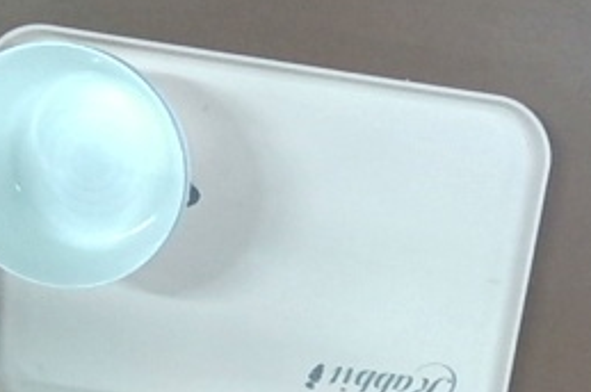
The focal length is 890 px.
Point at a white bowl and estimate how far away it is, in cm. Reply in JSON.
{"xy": [58, 153], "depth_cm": 46.7}
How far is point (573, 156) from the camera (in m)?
0.49
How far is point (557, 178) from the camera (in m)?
0.50
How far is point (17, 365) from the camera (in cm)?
51.3
